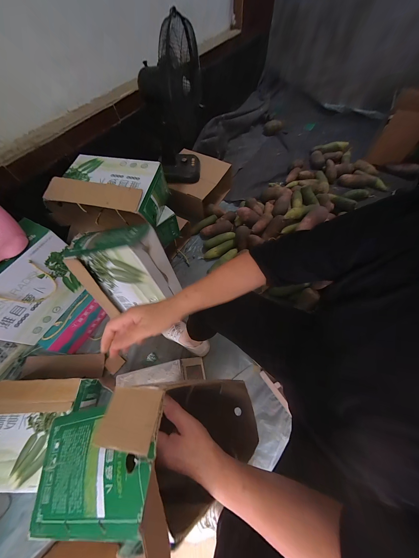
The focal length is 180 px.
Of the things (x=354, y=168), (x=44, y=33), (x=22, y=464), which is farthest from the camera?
(x=354, y=168)

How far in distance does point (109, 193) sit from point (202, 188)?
619mm

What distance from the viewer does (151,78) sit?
68.9 centimetres

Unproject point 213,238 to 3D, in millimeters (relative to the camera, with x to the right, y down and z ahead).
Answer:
(24, -224, 1008)

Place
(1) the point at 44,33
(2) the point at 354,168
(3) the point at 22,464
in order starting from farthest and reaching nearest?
(2) the point at 354,168 > (1) the point at 44,33 > (3) the point at 22,464

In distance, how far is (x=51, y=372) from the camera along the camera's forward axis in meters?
0.775

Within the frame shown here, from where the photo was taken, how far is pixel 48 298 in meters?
0.660

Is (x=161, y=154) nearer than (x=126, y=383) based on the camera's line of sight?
No

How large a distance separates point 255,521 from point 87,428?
0.857 feet

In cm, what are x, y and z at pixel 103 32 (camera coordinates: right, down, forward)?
(-39.7, -92.7, 69.0)

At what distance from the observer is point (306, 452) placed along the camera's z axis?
0.381 meters

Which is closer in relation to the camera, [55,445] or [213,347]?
[55,445]

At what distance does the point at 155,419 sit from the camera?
22.4 centimetres

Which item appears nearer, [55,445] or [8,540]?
[55,445]

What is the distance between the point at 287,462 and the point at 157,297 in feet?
1.706

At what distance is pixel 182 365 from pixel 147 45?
3.918 feet

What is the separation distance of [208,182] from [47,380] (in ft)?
3.852

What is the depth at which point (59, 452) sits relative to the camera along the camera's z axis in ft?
0.947

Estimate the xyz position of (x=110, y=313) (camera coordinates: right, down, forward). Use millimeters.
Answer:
(-371, 130, 691)

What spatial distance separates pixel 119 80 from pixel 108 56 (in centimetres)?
8.0

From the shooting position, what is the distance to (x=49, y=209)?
0.699m

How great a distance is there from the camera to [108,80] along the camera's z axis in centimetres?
84.2

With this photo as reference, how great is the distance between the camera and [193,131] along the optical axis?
92.9 cm
